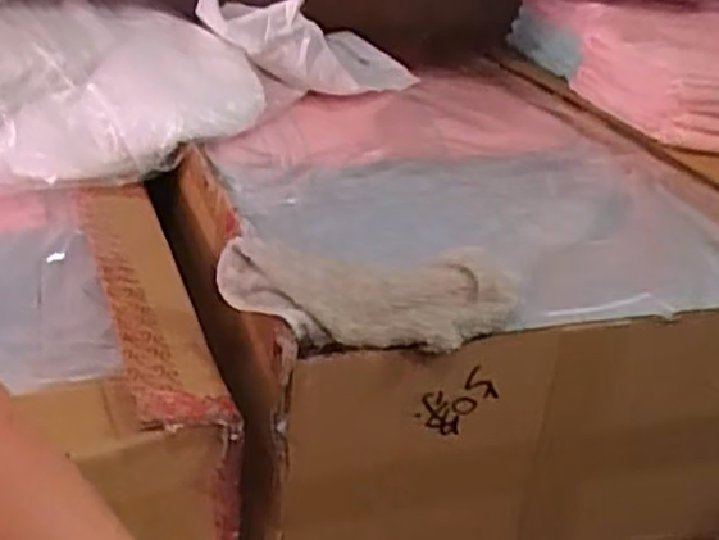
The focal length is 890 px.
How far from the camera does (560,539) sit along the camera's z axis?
1.994ft

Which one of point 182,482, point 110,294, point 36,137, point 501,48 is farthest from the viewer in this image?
point 501,48

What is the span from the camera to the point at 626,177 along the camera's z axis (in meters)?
0.759

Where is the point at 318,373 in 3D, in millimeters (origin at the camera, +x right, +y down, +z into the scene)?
(-22, 55, 473)

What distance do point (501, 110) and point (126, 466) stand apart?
0.552 meters

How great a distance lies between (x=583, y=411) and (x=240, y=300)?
21.8cm

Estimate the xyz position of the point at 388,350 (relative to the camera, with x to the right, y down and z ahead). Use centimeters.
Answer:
(1.5, 4.4, 49.0)

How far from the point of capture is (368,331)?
1.626 feet

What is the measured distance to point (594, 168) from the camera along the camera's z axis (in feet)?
2.566

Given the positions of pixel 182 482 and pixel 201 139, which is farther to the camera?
pixel 201 139

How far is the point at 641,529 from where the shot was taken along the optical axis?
2.061ft

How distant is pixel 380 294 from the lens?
20.52 inches

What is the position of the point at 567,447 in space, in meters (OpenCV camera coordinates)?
(0.127, 0.110, 0.571)

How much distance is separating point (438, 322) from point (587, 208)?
30.3 cm

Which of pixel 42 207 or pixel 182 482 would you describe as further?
pixel 42 207

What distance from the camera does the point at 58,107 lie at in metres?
0.726

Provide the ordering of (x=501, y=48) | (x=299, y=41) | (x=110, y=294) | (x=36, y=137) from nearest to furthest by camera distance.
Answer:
(x=110, y=294)
(x=36, y=137)
(x=299, y=41)
(x=501, y=48)

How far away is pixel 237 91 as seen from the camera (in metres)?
0.768

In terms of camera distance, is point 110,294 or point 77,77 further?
point 77,77

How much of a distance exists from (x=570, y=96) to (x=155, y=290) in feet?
1.703

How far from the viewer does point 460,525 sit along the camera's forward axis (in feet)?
1.884

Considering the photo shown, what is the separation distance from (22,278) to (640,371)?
44.6 cm
